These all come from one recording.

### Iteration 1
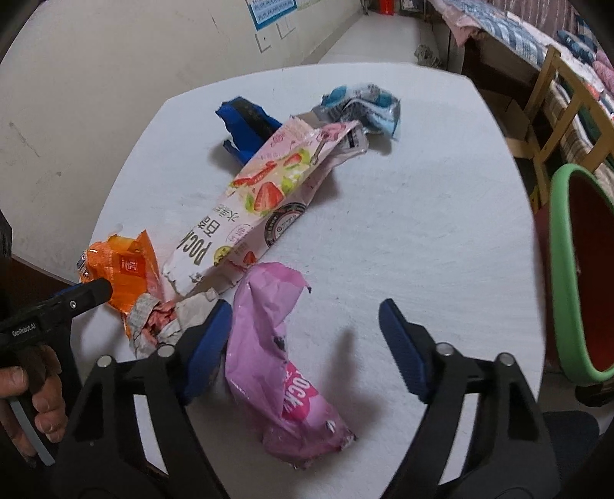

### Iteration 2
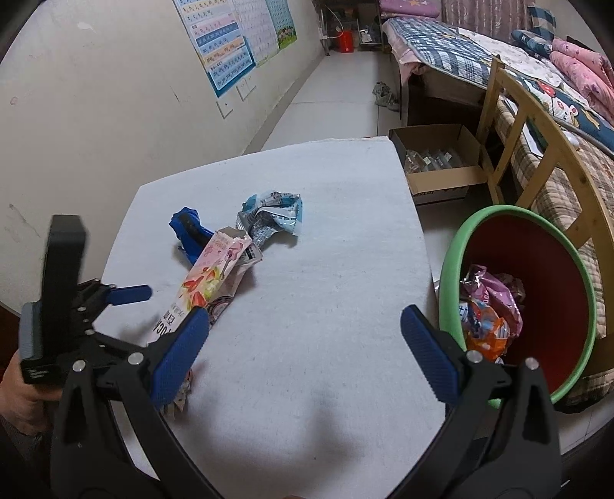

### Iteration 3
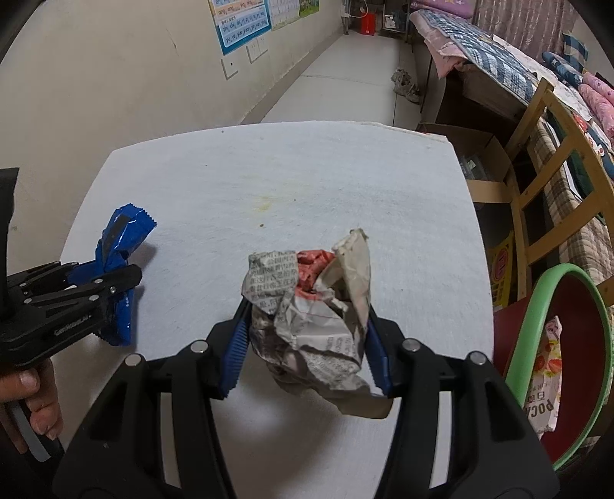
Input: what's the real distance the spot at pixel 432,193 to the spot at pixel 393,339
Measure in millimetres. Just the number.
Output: 176
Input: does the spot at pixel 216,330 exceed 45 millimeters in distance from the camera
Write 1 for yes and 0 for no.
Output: 1
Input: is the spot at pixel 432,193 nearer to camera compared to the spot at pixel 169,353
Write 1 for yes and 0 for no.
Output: 0
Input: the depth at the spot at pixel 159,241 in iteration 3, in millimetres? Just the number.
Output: 206
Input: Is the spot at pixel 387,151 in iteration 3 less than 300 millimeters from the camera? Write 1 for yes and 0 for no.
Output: 1
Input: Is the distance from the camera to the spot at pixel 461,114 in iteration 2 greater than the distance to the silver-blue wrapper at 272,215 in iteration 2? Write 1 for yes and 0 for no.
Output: 1
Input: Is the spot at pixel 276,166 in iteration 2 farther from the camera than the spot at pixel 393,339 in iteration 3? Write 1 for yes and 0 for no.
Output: 1
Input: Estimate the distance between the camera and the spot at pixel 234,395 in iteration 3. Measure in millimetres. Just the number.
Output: 142
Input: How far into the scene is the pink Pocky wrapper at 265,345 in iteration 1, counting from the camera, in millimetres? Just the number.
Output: 122
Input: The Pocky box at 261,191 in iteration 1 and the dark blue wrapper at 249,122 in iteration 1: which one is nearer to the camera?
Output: Pocky box
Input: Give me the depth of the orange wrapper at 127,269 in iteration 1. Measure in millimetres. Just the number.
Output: 162
